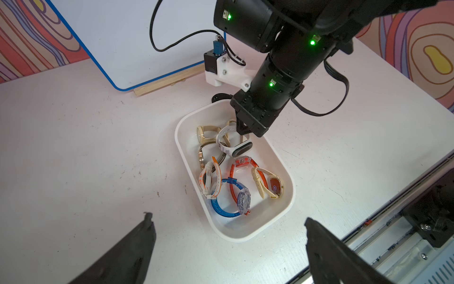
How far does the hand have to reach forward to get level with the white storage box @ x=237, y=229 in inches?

5.1 inches

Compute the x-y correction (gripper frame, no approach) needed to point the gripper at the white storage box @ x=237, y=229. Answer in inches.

right by 0.7 inches, then down by 7.2 inches

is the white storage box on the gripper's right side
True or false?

true

